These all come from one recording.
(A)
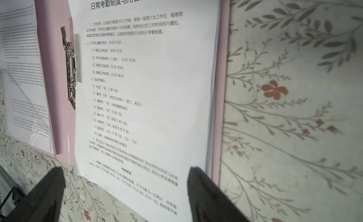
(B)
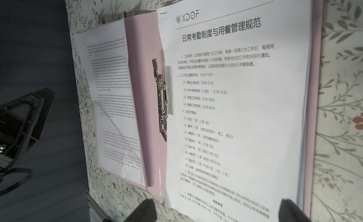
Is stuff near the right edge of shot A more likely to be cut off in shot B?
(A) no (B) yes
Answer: B
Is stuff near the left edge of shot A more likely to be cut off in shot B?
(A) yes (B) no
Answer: B
